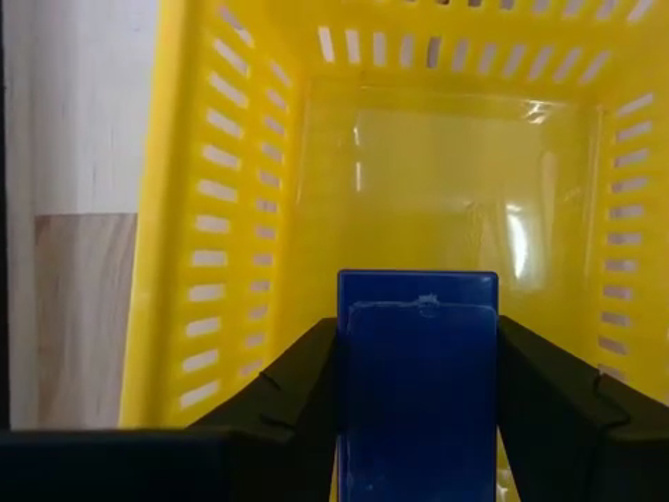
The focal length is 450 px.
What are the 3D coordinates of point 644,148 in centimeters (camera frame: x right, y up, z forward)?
(7.6, 2.5, 10.3)

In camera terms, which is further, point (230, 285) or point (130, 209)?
point (130, 209)

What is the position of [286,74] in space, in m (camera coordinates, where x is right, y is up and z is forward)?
(-0.012, 0.046, 0.120)

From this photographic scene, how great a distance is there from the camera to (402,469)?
0.277ft

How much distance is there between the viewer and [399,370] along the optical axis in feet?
0.273

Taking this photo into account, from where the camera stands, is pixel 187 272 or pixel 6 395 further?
pixel 6 395

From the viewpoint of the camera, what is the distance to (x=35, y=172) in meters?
0.138

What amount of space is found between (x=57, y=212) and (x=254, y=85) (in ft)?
0.241

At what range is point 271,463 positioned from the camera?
49mm

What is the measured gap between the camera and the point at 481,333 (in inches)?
3.23

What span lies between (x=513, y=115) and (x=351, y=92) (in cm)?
4.6

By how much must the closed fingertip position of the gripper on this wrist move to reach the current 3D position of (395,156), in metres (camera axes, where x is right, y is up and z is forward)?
(-0.003, 0.046, 0.018)

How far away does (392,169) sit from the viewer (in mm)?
126

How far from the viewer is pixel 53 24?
13.6 centimetres

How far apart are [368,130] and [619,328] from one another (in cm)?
8.6

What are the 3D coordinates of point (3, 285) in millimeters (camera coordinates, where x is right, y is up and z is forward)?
(-94, -10, 138)

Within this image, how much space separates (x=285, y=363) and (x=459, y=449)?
1.46 inches

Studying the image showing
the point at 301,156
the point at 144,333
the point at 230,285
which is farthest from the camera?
the point at 301,156

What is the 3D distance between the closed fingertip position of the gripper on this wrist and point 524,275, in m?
0.038

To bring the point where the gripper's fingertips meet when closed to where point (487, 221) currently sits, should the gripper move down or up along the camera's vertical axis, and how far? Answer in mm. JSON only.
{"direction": "up", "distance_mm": 28}

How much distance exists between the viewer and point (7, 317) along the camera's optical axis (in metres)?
0.138

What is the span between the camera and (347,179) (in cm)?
12.8

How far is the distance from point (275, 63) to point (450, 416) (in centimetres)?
9.1

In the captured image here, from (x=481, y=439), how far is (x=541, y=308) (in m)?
0.053

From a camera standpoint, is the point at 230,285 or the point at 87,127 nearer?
the point at 230,285

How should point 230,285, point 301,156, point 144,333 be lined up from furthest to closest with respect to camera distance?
point 301,156 > point 230,285 > point 144,333

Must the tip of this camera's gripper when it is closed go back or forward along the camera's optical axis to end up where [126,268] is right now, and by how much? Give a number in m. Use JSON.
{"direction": "forward", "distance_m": 0.028}
